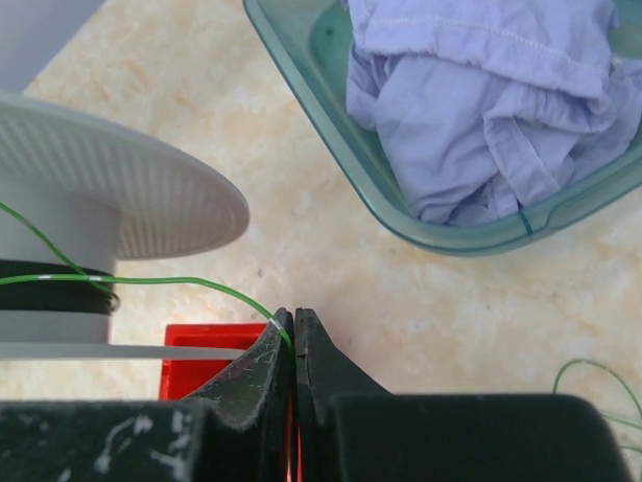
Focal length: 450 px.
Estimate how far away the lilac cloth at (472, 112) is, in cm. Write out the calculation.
Physical size ≈ 20.8 cm
Edge pixels: (349, 112), (641, 112)
Apparent size = 641 - 349 = 292 px
Depth = focal length * physical size / apparent size = 450 * 20.8 / 292 = 32.1 cm
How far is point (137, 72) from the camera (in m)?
0.554
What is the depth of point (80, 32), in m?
0.619
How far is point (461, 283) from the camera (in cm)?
35.3
